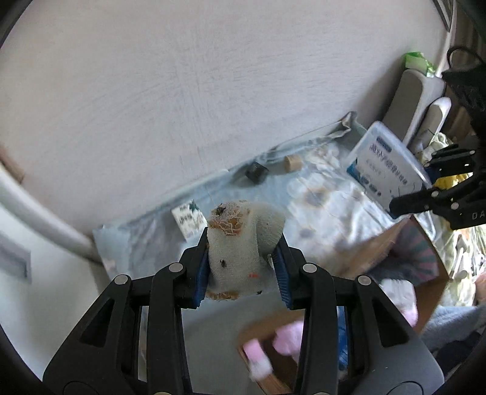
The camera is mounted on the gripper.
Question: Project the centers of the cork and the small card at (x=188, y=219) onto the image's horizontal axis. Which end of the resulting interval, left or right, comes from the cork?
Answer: Right.

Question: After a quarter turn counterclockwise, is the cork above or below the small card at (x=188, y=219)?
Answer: Above.

